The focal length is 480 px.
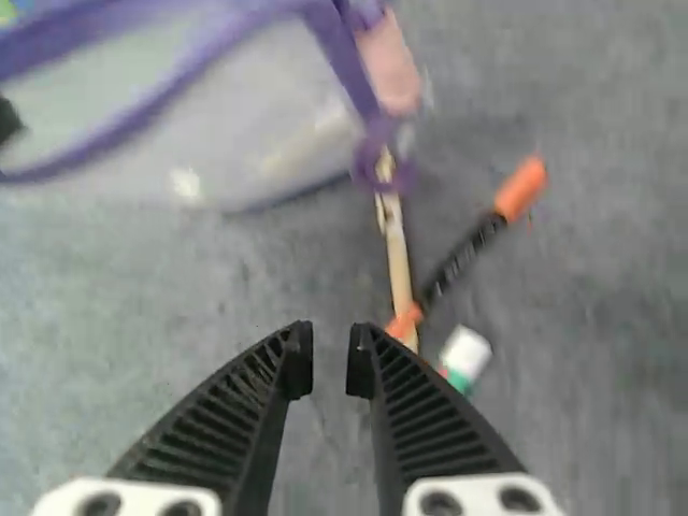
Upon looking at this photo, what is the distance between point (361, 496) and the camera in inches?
10.22

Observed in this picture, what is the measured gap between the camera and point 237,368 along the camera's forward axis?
10.8 cm

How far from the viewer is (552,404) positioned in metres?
0.250

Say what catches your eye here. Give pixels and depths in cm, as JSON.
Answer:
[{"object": "pencil", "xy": [397, 242], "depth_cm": 29.9}, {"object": "grey worktop", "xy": [141, 312], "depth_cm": 34.4}]

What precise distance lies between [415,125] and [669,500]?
25.7cm

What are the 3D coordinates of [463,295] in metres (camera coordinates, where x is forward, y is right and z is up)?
(0.283, 0.064, -0.021)

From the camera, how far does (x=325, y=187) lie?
0.340 meters

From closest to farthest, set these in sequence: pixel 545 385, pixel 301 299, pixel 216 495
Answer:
pixel 216 495
pixel 545 385
pixel 301 299

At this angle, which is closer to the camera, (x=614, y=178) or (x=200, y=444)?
(x=200, y=444)

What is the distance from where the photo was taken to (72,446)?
0.320 meters

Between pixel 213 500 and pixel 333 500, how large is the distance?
214mm

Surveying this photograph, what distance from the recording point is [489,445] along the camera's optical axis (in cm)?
8.8

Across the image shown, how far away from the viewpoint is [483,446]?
88mm

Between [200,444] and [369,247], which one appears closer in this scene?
[200,444]

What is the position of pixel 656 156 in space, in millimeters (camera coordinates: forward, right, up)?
(283, 176, 60)

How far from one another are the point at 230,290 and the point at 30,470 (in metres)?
0.180

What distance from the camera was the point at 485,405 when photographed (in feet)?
0.847

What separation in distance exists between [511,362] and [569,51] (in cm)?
21.5
